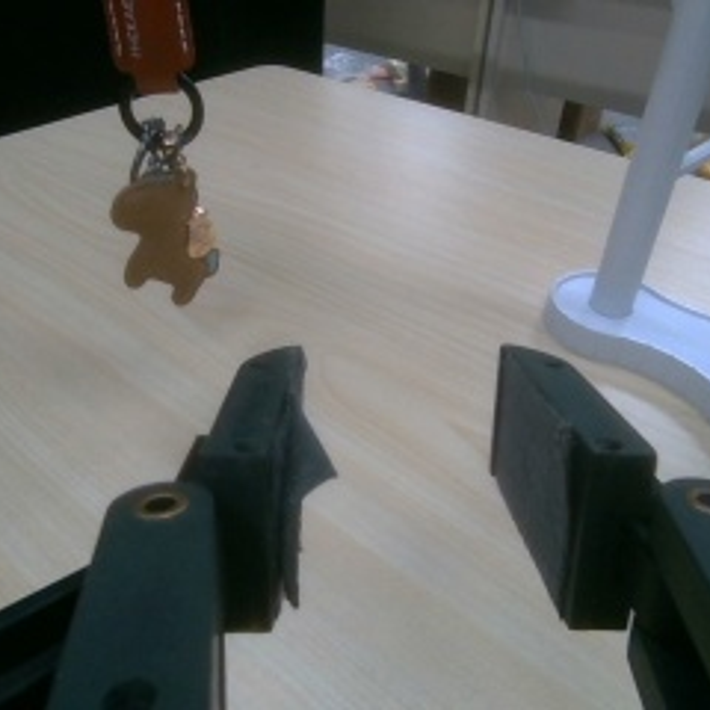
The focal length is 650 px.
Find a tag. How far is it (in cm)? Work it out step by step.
Pixel: (161, 42)
Edge pixels: (110, 47), (193, 47)
Span in pixels = 193 − 110 = 83 px
Real span ≈ 2.5 cm
Depth = focal length × real span / span in pixels = 650 × 2.5 / 83 = 19.6 cm
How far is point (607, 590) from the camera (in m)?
0.077
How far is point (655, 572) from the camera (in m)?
0.069
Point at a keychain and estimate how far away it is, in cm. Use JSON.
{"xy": [158, 211], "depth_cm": 21.9}
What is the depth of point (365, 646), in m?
0.191
